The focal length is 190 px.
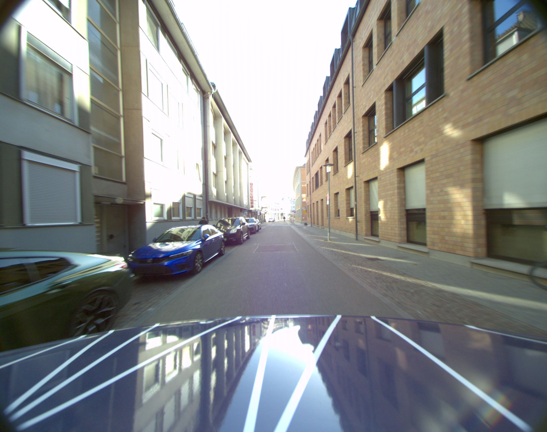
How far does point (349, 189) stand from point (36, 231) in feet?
46.9

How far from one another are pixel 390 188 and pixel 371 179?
1.80 m

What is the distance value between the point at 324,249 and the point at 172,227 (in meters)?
7.98

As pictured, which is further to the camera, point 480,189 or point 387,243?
point 387,243

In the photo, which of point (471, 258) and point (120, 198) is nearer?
point (471, 258)

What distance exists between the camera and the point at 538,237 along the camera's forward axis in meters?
4.31

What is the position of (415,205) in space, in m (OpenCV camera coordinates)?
(5.54, -0.41, 7.56)

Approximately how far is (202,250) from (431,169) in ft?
25.9

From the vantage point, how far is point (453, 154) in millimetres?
5623

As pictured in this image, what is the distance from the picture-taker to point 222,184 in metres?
19.0

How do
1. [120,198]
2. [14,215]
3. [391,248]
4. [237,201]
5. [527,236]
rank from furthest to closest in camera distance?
[237,201]
[391,248]
[120,198]
[527,236]
[14,215]

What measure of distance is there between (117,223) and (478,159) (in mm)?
12069

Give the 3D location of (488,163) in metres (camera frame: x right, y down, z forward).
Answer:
(5.56, -1.36, 5.03)

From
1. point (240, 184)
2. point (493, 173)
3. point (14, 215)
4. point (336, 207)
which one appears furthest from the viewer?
point (240, 184)

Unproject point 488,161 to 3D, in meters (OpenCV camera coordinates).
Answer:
(5.55, -1.41, 5.01)

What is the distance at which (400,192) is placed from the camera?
320 inches

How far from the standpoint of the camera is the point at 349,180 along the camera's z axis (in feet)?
43.7

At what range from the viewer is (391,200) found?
8527 millimetres

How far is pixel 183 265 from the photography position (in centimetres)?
502

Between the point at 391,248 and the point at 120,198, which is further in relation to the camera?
the point at 391,248

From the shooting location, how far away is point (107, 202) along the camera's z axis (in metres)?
6.36

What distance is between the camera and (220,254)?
807 cm

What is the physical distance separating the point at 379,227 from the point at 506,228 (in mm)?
4915
